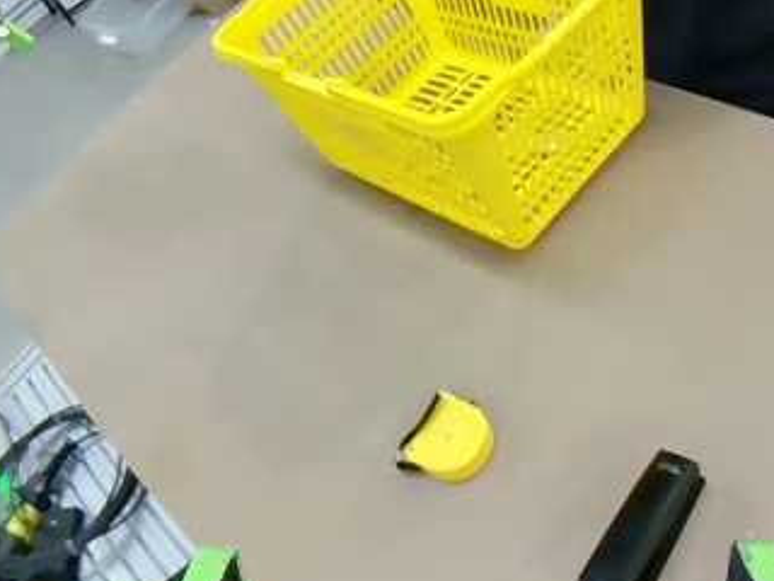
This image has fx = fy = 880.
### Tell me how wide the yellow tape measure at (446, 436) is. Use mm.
~63 millimetres

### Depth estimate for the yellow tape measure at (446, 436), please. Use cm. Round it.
~62 centimetres

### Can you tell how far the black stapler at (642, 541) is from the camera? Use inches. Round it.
~20 inches

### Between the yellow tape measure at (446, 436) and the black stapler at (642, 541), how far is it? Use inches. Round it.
~7 inches

